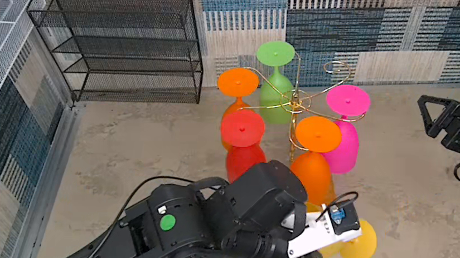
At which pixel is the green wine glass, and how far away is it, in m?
(275, 107), 0.773 m
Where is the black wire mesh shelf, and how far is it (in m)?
(117, 39), 1.127 m
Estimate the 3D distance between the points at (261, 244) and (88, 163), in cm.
76.2
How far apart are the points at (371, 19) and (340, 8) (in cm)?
9.0
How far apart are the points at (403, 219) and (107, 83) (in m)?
0.89
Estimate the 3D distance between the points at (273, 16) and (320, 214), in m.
0.72
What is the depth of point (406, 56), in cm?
120.9
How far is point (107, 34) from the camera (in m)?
1.12
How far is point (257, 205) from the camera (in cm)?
41.4
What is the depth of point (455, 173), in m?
0.66
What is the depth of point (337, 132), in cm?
70.4
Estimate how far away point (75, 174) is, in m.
1.05
